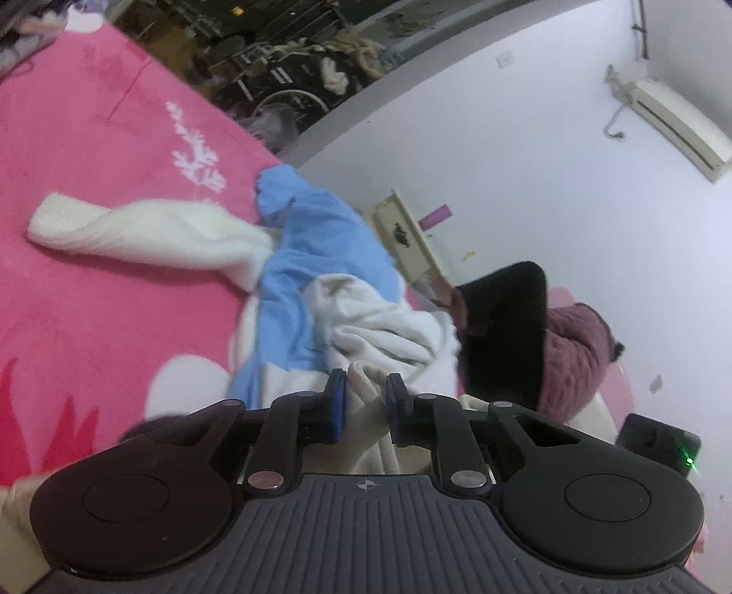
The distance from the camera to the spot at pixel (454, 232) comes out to 1701 mm.
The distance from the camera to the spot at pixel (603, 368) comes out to 963 mm.
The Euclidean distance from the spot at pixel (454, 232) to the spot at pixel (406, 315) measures 1495 mm.
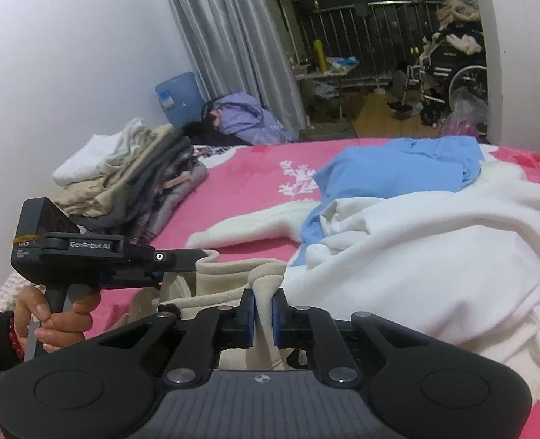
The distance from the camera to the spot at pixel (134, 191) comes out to 436 mm.
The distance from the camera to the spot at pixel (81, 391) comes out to 40 mm.
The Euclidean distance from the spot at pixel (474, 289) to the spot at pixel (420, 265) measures 44 mm.
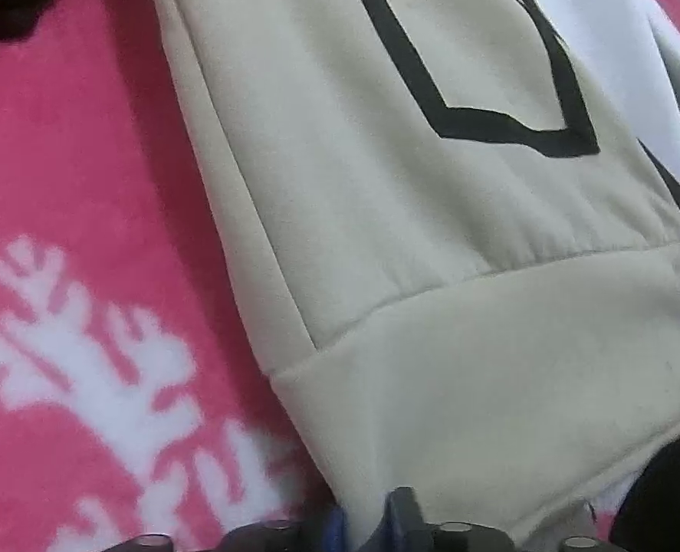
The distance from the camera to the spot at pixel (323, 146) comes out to 167 mm.
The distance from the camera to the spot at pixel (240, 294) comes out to 146 mm.
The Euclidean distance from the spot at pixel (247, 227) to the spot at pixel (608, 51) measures 281 mm.
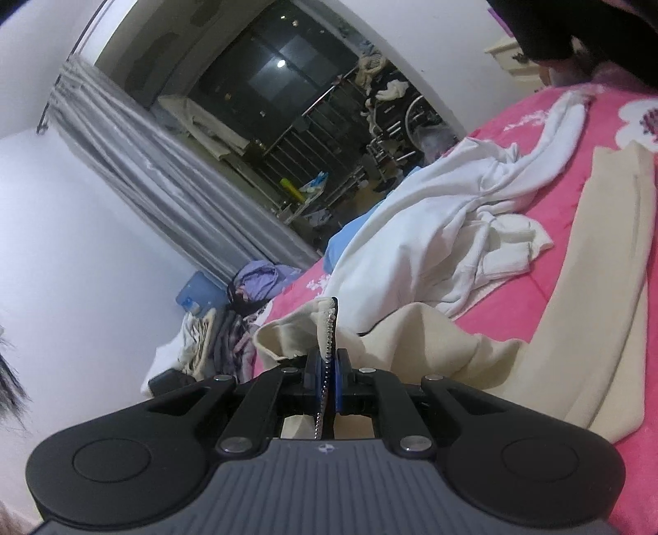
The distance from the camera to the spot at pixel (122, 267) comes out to 1513 mm.
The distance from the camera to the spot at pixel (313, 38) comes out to 2406 mm.
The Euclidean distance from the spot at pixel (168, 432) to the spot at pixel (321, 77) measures 3353 mm.
